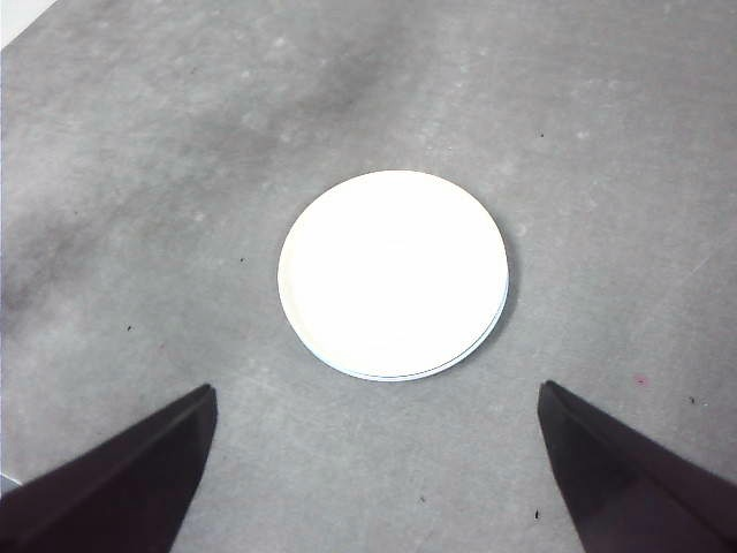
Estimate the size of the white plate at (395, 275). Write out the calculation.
Real size ≈ 21.0 cm
Edges: (279, 275), (507, 275)
Size in pixels = 507 - 279 = 228 px
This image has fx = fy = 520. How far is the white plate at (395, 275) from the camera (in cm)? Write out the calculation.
Depth = focal length × real size / size in pixels = 520 × 21.0 / 228 = 47.9 cm
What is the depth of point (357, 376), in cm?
43.0
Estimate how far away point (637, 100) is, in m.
0.559
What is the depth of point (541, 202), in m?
0.511
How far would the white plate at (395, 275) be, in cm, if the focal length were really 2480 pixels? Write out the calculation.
Depth = focal length × real size / size in pixels = 2480 × 21.0 / 228 = 228.4 cm
